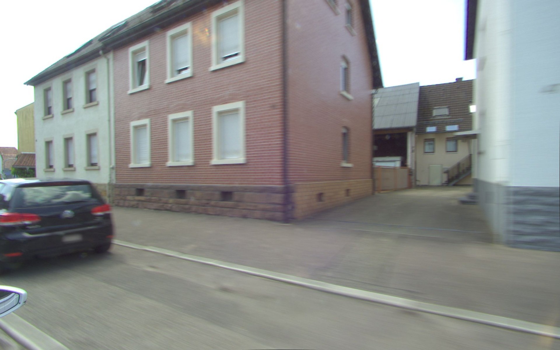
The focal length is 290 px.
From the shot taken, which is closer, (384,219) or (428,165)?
(384,219)

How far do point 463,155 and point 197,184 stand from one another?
77.7ft

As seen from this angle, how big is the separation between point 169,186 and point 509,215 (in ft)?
32.7

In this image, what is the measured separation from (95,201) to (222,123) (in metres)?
5.12

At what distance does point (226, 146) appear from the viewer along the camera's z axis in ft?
30.9

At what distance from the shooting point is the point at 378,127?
2186 cm

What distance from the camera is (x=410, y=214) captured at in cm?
962

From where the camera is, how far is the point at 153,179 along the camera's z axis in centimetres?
1131

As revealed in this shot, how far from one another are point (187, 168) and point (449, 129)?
76.8 ft

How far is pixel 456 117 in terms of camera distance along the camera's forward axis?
2498 cm

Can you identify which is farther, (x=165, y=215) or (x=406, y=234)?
(x=165, y=215)

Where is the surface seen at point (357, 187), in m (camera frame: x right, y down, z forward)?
(3.72, 0.32, 13.79)

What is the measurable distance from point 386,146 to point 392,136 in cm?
309

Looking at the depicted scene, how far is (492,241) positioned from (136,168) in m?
12.1

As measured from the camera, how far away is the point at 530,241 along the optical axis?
5.18m

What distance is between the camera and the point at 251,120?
8.65m

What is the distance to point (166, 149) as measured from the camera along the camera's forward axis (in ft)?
35.7

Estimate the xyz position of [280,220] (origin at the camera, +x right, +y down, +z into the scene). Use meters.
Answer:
(0.01, 1.09, 8.06)

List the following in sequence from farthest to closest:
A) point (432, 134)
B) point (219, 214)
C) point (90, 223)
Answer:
point (432, 134), point (219, 214), point (90, 223)

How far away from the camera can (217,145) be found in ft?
31.0

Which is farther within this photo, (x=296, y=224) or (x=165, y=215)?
(x=165, y=215)

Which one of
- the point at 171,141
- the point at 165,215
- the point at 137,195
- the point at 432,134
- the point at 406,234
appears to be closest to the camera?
the point at 406,234

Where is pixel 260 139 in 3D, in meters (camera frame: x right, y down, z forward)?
(-0.60, -1.17, 8.50)
